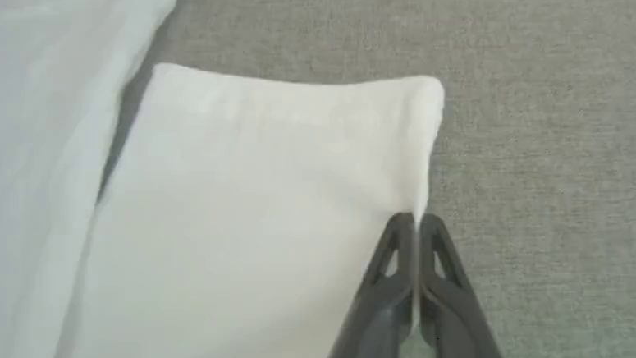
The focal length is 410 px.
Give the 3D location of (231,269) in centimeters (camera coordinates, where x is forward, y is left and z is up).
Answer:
(11.8, 2.3, -2.5)

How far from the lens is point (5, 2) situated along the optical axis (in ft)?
0.582

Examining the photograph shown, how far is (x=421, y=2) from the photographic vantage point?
0.485 feet

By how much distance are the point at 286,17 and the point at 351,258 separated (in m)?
0.094

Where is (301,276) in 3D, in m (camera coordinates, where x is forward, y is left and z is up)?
(0.112, 0.004, -0.027)

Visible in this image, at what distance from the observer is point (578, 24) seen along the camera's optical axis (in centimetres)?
13.1

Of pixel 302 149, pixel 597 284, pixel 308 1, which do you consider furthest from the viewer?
pixel 308 1

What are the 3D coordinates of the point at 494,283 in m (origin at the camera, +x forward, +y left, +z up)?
(0.101, -0.047, -0.028)

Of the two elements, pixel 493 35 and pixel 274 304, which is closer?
pixel 274 304

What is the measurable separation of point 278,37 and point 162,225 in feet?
0.244

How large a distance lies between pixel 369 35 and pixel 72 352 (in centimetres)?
13.0

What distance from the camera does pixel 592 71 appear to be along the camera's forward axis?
12.2cm

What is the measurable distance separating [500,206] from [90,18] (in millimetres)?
158

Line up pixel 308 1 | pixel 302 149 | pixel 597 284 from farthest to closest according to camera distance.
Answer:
pixel 308 1 → pixel 302 149 → pixel 597 284

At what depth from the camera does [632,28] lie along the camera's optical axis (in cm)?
12.7

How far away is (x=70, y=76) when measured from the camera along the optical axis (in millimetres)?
150

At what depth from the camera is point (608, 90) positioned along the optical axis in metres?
0.118

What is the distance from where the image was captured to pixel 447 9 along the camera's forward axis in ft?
0.472

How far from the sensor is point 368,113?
127 mm

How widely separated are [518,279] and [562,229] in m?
0.020

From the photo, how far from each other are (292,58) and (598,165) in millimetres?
106

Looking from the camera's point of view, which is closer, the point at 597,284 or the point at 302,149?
the point at 597,284

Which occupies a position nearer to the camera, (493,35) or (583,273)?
(583,273)
